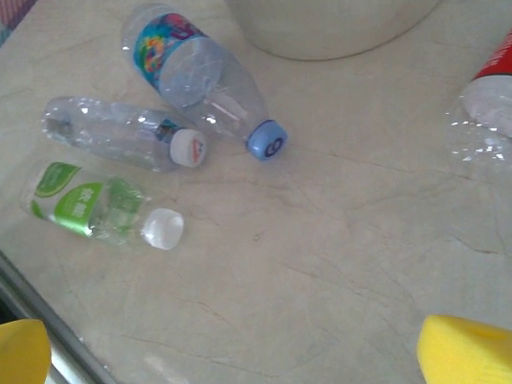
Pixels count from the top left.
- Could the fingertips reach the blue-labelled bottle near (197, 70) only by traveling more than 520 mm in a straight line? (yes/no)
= no
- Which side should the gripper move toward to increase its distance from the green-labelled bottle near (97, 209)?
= right
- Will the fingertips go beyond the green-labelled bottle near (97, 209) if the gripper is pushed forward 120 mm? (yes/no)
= no
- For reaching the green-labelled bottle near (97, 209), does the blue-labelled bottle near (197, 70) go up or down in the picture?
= down
